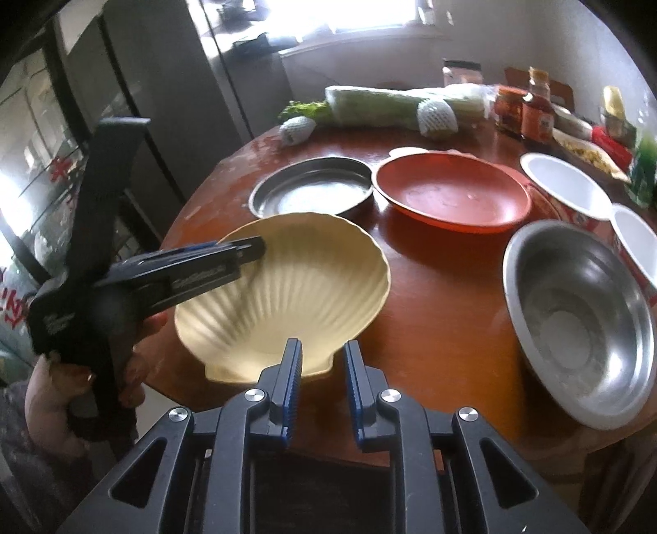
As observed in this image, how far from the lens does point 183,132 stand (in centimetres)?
79.5

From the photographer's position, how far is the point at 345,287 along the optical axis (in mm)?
174

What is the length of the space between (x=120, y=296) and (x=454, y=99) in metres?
0.48

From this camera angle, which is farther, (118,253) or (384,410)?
(118,253)

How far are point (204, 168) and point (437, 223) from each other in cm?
107.2

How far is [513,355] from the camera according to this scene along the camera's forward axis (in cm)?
12.2

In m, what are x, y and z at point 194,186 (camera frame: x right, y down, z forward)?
(-0.613, -0.448, 1.027)

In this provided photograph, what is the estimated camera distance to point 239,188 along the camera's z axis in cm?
35.0

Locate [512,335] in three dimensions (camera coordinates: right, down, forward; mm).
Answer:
(123, 36, 130)

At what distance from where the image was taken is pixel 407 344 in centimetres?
14.8

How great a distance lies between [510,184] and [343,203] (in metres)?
0.18

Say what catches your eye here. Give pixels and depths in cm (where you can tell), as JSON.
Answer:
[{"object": "plate", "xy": [296, 296], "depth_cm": 18.4}, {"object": "steel bowl", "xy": [574, 320]}]

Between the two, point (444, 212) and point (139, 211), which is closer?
point (444, 212)

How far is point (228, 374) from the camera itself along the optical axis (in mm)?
140

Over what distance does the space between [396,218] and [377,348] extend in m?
0.13

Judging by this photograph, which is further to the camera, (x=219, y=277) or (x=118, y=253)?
(x=118, y=253)

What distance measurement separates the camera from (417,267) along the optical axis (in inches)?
7.24

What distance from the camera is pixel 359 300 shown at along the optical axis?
162 mm
